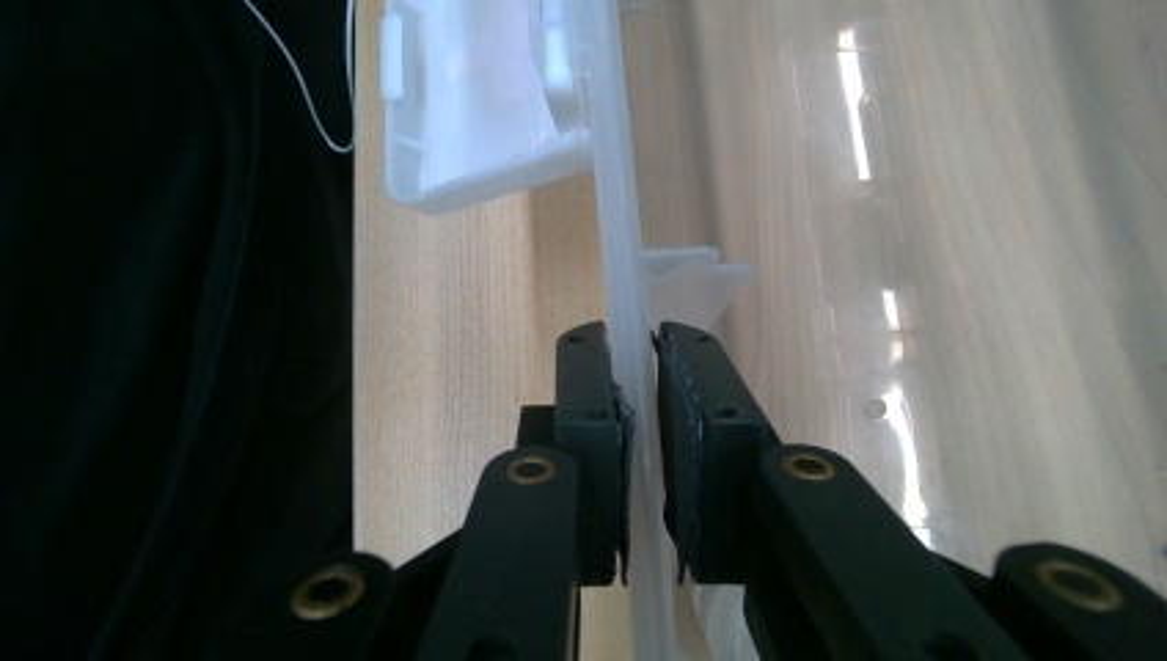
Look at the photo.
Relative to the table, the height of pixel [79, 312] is 0.020 m.
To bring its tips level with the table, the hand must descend 0.071 m.
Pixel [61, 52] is 0.027 m above the table.
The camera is 0.183 m above the table.
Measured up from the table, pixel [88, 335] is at 0.017 m.
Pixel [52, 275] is 0.027 m above the table.
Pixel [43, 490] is 0.019 m above the table.
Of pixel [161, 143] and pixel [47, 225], pixel [47, 225] is higher.
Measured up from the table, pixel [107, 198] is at 0.016 m.
